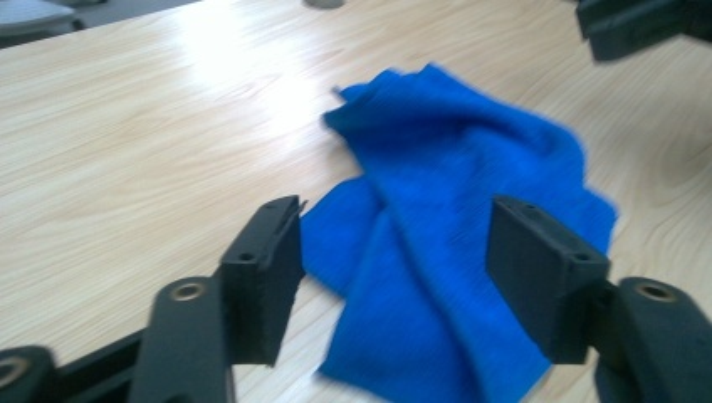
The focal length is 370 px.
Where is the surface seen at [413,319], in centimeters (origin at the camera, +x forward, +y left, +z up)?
(16.0, -2.5, -5.2)

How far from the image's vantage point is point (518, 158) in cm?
21.6

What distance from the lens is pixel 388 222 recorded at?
0.19m

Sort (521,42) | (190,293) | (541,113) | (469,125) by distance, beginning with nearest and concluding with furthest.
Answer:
(190,293)
(469,125)
(541,113)
(521,42)

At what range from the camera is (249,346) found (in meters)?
0.07

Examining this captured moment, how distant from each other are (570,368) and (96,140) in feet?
1.01

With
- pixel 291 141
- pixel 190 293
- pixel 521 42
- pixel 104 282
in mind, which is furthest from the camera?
pixel 521 42

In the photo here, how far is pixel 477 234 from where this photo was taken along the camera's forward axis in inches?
7.43

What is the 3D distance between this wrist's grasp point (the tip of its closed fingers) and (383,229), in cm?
7.3

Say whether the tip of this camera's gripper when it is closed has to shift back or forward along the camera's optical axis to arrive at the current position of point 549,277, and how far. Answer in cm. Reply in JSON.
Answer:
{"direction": "back", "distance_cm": 4.1}

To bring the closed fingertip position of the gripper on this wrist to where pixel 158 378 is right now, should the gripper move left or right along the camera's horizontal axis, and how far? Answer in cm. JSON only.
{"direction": "left", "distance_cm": 3.7}

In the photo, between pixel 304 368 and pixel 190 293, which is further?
pixel 304 368

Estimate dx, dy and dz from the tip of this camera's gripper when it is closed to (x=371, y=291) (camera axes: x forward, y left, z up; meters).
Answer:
(0.051, 0.003, -0.033)

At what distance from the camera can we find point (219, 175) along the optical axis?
0.753 ft

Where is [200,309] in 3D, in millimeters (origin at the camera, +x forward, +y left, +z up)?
(63, 27, -19)

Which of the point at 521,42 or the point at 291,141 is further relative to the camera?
the point at 521,42

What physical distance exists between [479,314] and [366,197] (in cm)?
8.3

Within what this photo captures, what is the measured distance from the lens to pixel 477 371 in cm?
14.7

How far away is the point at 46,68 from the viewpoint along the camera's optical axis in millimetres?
304

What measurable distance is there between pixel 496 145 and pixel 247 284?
19.1 centimetres

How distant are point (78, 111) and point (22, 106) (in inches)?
1.61

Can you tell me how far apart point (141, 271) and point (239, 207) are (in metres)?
0.06

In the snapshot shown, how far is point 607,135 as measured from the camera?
10.86 inches

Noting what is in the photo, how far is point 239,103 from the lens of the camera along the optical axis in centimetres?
28.2

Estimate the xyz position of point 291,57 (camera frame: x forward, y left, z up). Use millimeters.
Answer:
(331, 60, 131)

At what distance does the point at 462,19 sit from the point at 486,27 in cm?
3.0

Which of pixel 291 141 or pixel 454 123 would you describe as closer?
pixel 454 123
